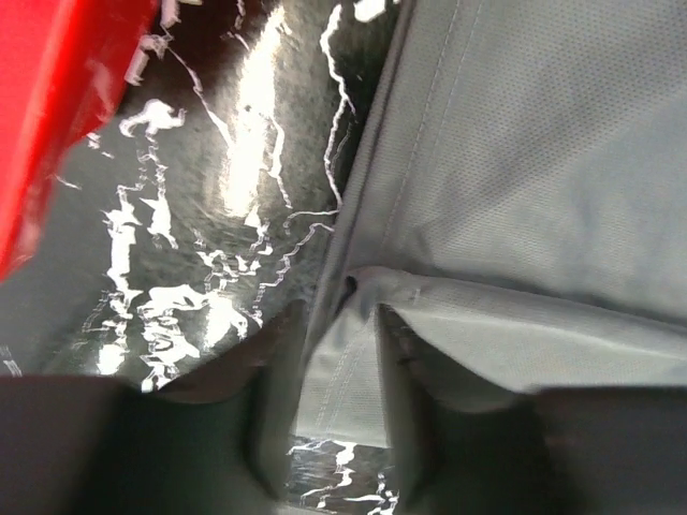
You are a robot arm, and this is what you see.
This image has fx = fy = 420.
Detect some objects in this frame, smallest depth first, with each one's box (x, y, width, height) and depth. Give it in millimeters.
- red plastic container: [0, 0, 158, 279]; 68 mm
- gray cloth: [296, 0, 391, 445]; 147 mm

